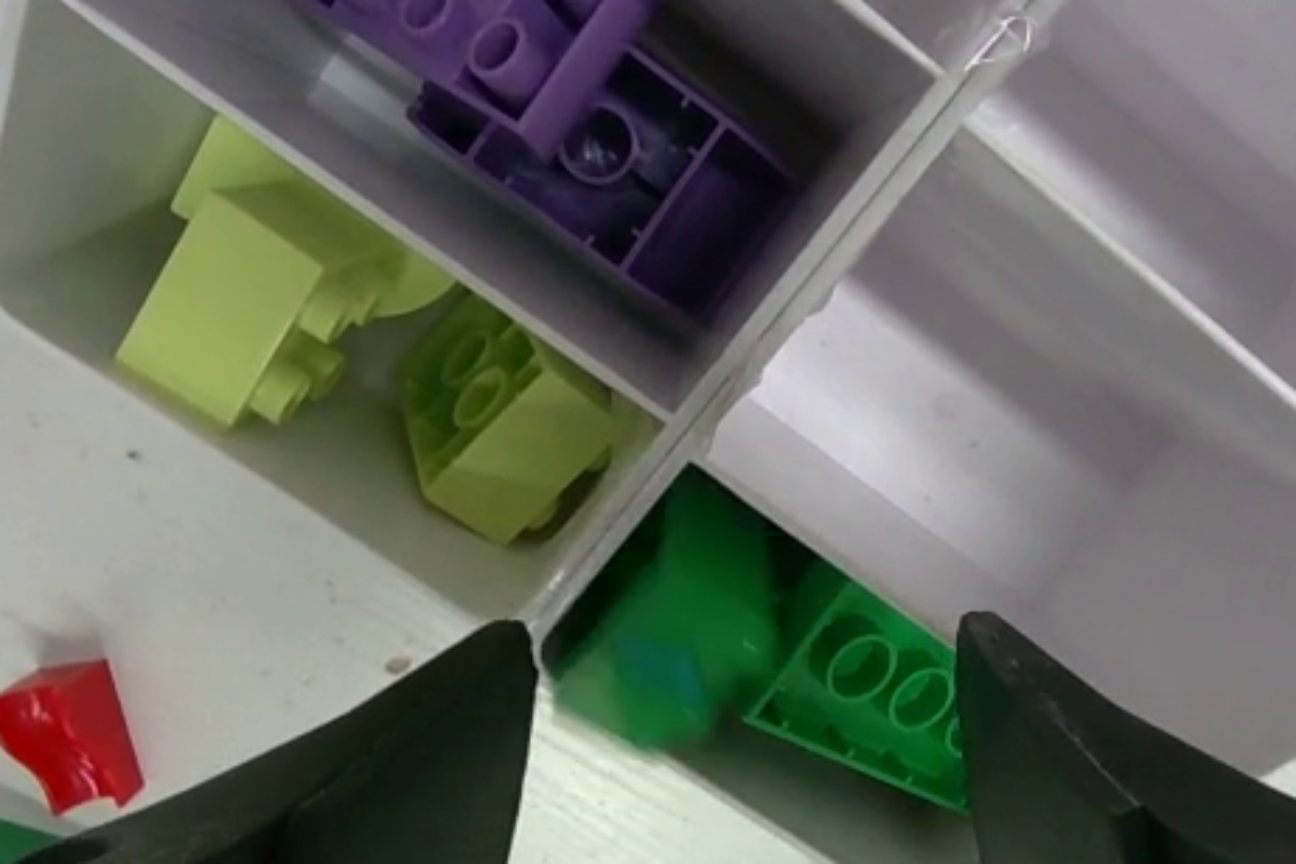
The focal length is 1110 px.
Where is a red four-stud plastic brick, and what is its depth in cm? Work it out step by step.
Position in the image: (57, 722)
Edges: (40, 670), (84, 801)
Apparent size = √((84 - 40)² + (801 - 670)²) = 138 px
True size ≈ 3.0 cm
Depth = focal length × true size / apparent size = 1110 × 3.0 / 138 = 24.1 cm
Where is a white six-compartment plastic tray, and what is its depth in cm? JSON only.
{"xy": [1199, 324], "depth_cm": 12.1}
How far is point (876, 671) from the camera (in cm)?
18.5
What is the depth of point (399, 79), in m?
0.207
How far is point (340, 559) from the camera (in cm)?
23.9
